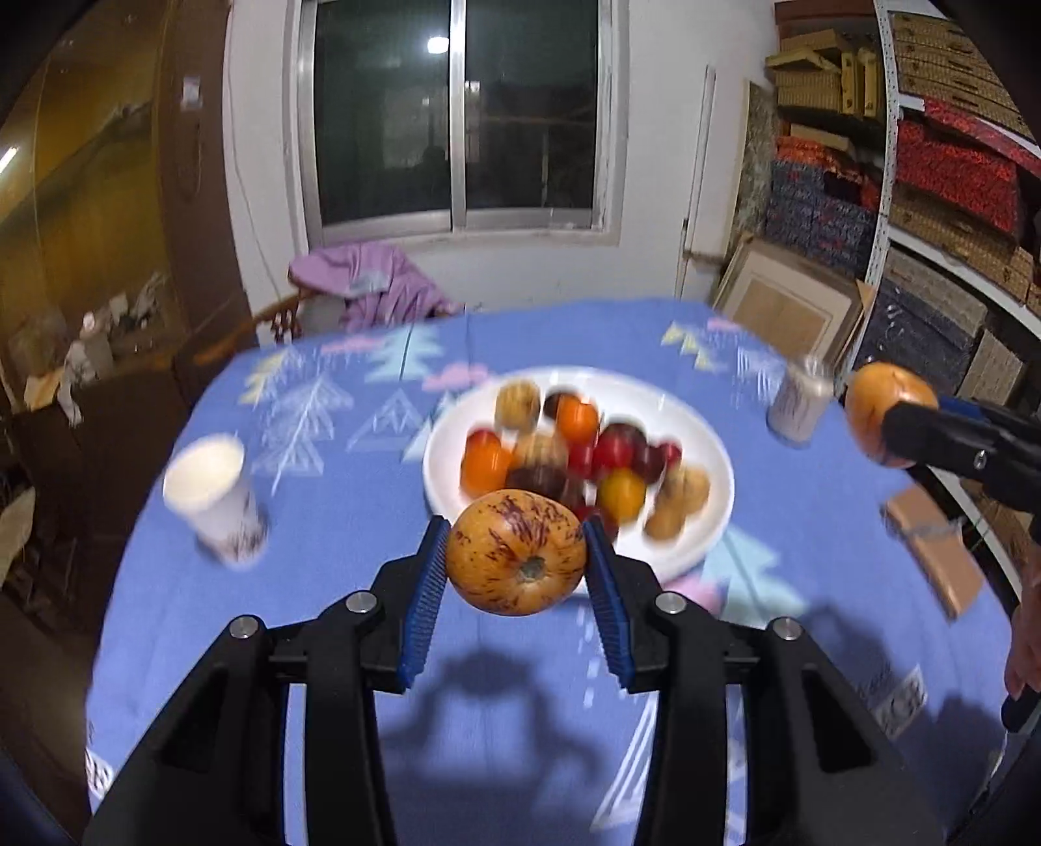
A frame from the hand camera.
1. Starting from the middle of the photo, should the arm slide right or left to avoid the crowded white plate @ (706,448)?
Left.
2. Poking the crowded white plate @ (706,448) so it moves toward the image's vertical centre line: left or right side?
Right.
